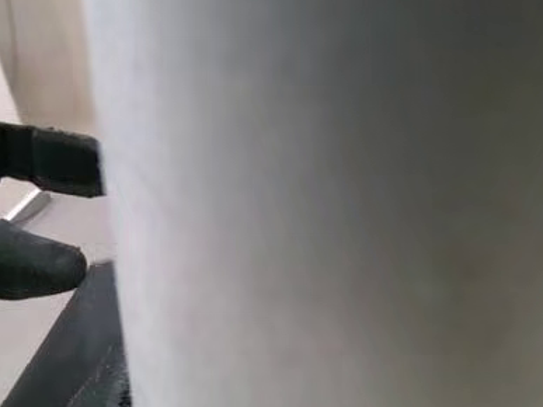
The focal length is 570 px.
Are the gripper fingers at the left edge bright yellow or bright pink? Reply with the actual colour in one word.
Black

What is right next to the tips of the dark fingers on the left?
A big, smooth grey surface

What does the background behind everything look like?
It is a blurry area of pale beige and off-white tones.

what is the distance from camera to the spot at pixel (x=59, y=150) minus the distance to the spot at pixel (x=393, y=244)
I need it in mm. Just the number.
209

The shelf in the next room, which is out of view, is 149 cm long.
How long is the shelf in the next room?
The shelf in the next room is 149 cm long.

